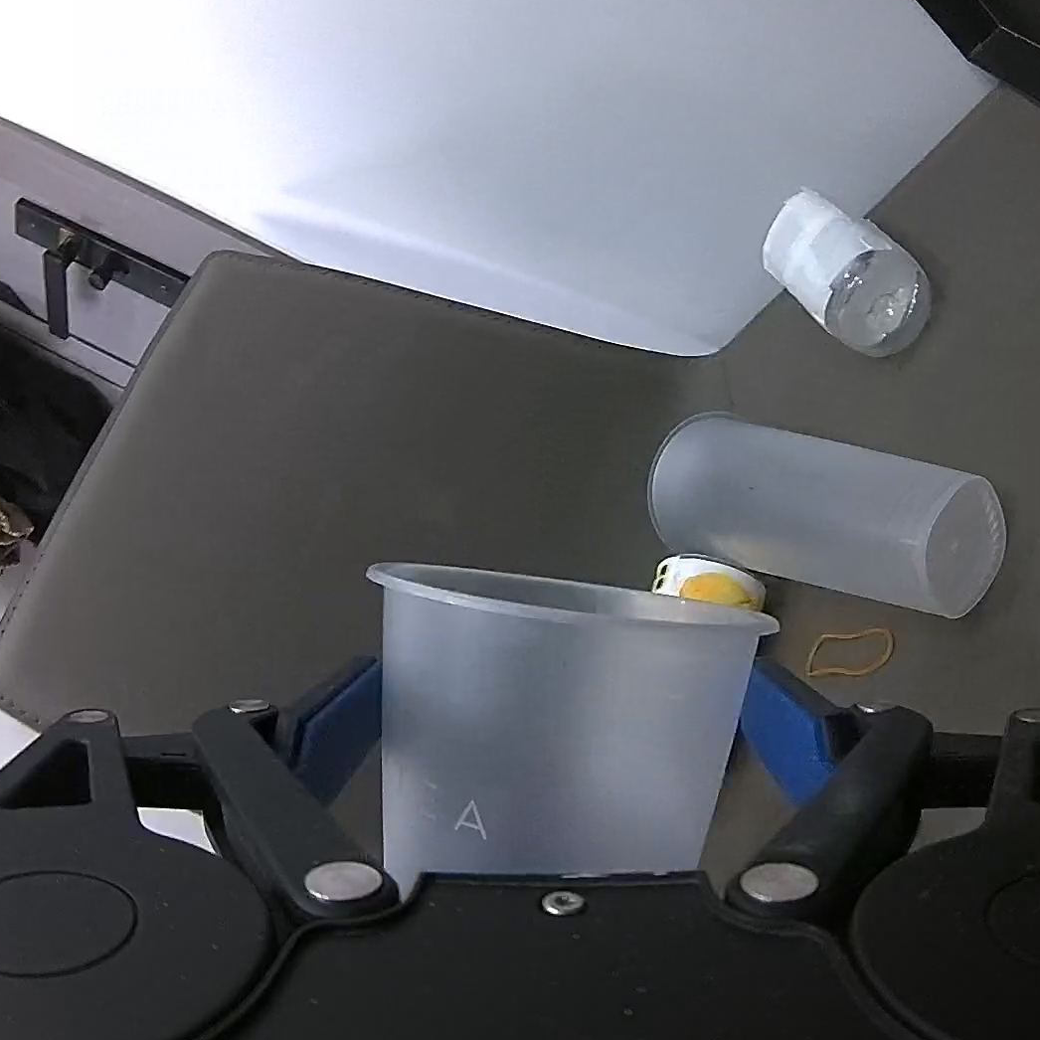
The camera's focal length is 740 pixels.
Would you need to add to the small white-wrapped bottle @ (x=853, y=280)'s x-coordinate to reach the centre's x? Answer: No
Poking the frosted plastic cup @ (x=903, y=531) so it moves toward the image's vertical centre line: right or left side? Answer: Right
